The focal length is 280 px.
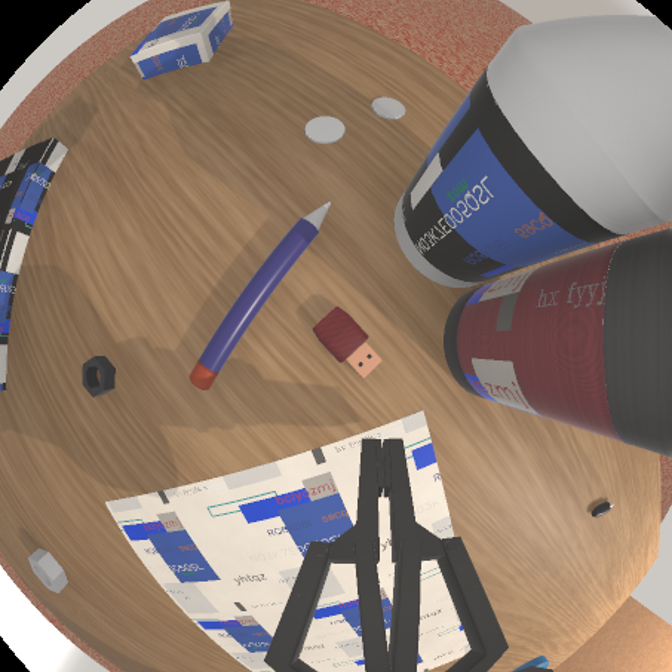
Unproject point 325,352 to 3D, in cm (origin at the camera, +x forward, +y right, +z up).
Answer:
(13.2, -0.5, -0.8)

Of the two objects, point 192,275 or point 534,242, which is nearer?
point 534,242

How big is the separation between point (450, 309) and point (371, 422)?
70mm

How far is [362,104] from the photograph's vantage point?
138 mm

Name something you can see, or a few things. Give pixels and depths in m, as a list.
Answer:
- USB stick [346, 341]: 0.124 m
- coin [387, 109]: 0.137 m
- marker [255, 297]: 0.119 m
- nut [92, 377]: 0.118 m
- bottle [626, 343]: 0.037 m

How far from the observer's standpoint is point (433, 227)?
3.88 inches

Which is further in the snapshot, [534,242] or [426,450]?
[426,450]

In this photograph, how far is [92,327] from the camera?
12.3 centimetres

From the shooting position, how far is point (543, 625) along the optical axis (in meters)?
0.134

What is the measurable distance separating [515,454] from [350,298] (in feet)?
0.443

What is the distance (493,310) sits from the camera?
3.72 inches

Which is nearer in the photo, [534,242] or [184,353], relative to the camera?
[534,242]

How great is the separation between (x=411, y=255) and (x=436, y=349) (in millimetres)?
48

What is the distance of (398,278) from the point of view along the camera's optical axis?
5.32 inches

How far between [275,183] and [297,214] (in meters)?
0.024

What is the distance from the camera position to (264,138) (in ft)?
0.439

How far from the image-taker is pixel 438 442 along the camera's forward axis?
133mm

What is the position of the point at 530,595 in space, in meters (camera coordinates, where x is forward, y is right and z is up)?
(0.134, 0.176, -0.240)
